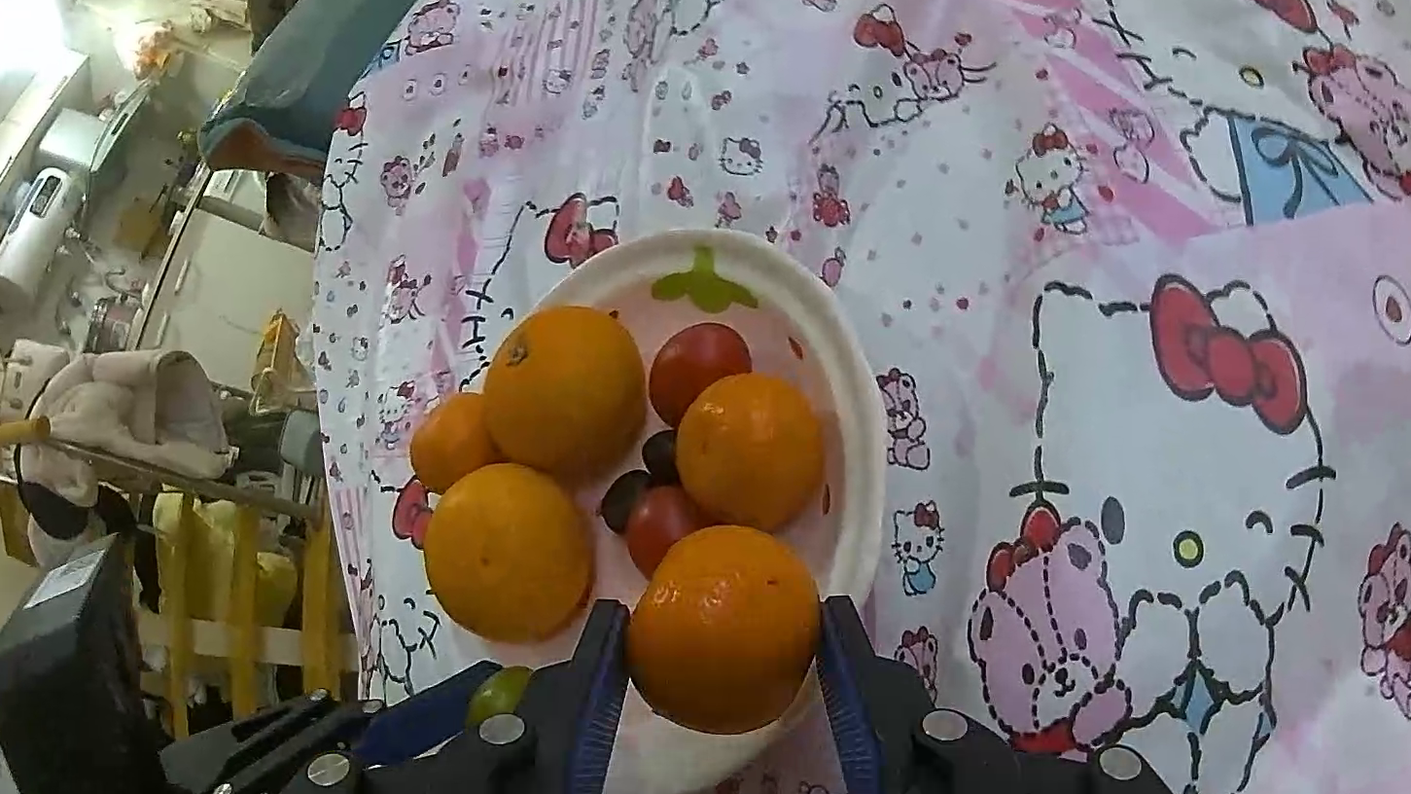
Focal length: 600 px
With view-space z negative in front of the camera, would the tomato located at x=700, y=353 or the orange located at x=723, y=631 have a z of greater magnitude? Answer the orange located at x=723, y=631 or the tomato located at x=700, y=353. the tomato
Does the orange located at x=723, y=631 miss out on being the more distant of it and the tomato located at x=700, y=353 from the lens? yes
Scanning the photo from top to bottom, do you reach the tomato located at x=700, y=353 before the orange located at x=723, y=631? yes
